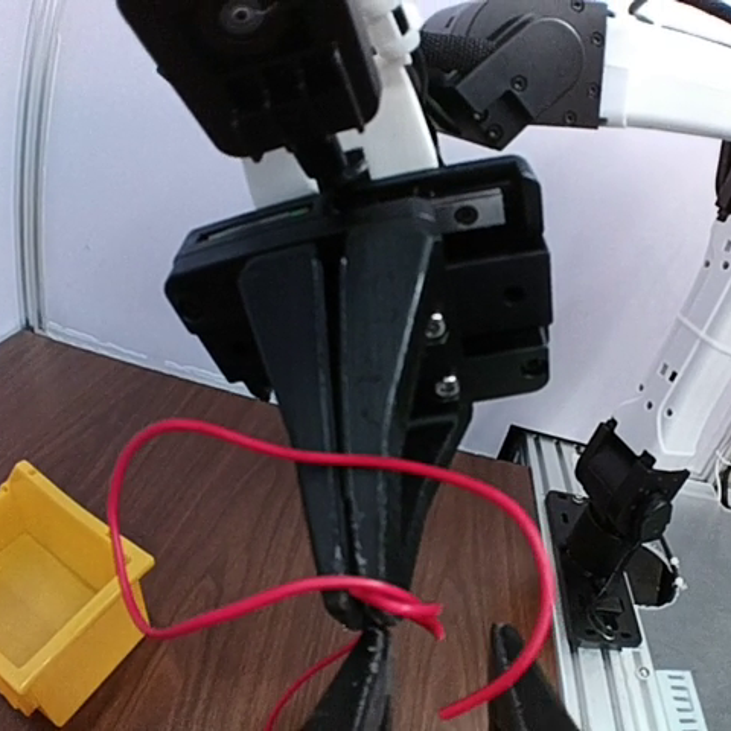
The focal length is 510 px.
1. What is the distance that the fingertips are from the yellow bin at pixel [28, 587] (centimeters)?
36.3 centimeters.
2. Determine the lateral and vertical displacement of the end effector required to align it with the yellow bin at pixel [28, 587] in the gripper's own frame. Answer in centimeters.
30.1 centimeters left, then 16.4 centimeters down.
